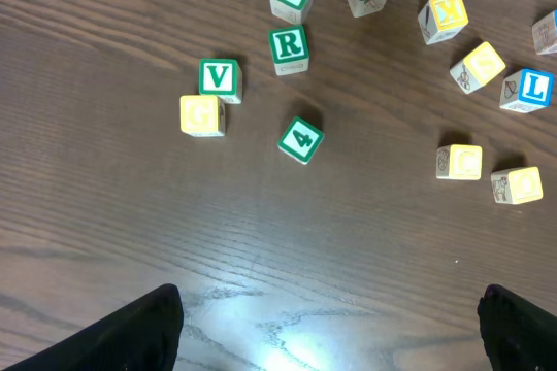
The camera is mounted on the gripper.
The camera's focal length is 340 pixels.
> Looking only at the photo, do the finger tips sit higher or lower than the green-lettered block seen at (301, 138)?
Lower
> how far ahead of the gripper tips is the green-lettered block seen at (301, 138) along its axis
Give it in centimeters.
Approx. 20.0 cm
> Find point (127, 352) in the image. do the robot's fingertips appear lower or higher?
Higher
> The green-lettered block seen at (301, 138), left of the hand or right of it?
Left
